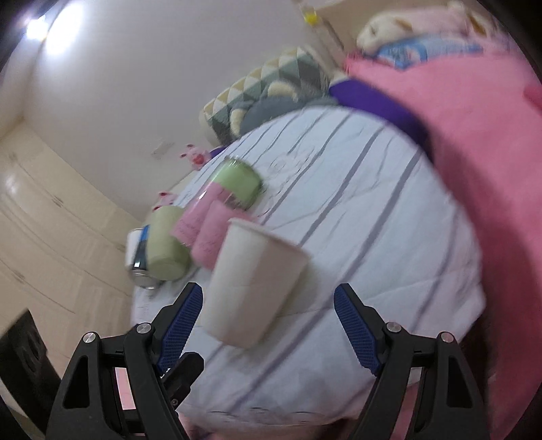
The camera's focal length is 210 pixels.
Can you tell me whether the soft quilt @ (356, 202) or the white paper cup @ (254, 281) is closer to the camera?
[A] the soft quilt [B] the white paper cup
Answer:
B
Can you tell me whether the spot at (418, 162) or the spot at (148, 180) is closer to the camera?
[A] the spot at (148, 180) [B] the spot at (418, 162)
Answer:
B
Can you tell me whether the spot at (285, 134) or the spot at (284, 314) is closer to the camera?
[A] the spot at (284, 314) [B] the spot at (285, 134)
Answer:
A
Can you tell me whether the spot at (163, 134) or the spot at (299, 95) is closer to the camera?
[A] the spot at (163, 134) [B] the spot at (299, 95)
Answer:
B
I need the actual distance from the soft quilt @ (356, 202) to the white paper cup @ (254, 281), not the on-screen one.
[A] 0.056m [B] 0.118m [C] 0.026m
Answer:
B
